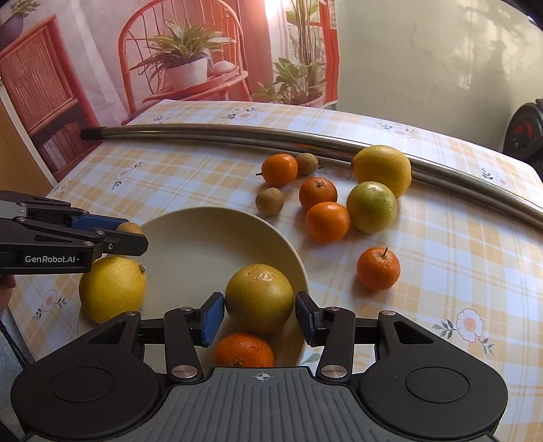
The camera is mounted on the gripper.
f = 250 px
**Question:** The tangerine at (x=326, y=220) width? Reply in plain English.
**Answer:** 3.8 cm

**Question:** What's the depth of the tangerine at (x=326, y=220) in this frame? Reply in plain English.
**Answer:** Roughly 20.7 cm from the viewpoint.

